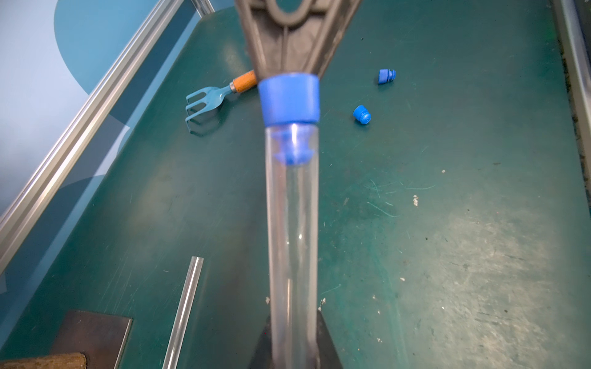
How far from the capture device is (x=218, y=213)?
0.292 meters

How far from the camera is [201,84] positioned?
44.3 centimetres

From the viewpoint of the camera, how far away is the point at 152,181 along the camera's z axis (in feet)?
1.205

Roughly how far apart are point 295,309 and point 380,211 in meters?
0.189

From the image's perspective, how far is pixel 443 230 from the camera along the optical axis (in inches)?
7.80

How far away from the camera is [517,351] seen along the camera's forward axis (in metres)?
0.153

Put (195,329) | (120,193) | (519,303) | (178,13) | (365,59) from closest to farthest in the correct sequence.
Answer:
(519,303), (195,329), (365,59), (120,193), (178,13)

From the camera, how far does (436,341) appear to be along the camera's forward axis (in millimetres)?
169

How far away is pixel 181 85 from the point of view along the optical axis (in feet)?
1.542

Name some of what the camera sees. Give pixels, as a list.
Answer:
- test tube [292,239]

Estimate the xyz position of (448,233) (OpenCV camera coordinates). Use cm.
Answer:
(14.8, 2.9, 19.6)

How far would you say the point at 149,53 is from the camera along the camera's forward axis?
0.474 m

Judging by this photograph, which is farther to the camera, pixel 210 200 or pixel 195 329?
pixel 210 200

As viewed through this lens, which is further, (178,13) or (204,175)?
(178,13)

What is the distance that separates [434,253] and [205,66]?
54.0cm

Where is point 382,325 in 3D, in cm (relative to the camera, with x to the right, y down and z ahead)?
(8.1, 10.4, 18.5)

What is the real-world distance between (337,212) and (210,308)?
0.180 meters

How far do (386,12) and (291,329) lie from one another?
0.463 metres
